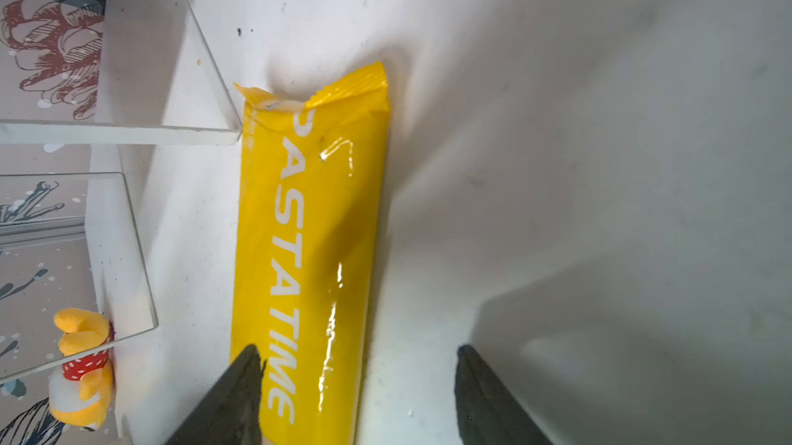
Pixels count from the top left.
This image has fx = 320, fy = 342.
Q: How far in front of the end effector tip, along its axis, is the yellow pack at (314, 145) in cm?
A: 4.8 cm
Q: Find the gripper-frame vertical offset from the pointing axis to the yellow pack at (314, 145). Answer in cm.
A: up: 4.5 cm
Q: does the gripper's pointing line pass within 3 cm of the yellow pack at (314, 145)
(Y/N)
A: N
